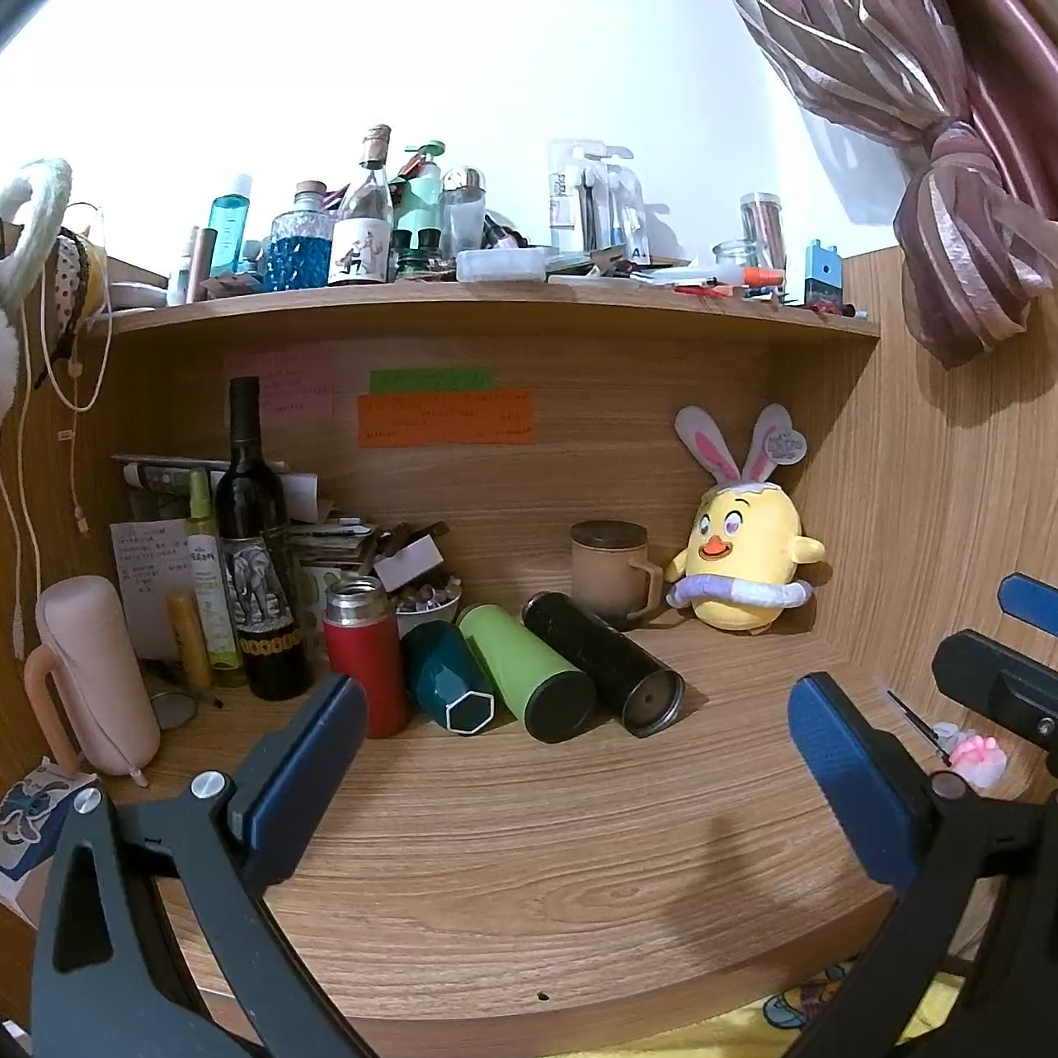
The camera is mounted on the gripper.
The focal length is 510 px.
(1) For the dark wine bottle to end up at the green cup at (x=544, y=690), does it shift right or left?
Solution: right
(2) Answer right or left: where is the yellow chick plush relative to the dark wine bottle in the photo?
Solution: right
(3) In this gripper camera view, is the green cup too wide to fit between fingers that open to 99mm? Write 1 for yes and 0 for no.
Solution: 0
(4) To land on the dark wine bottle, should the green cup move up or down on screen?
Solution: up
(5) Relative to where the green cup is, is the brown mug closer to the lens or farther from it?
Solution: farther
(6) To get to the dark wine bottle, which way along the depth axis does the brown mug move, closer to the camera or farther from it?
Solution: closer
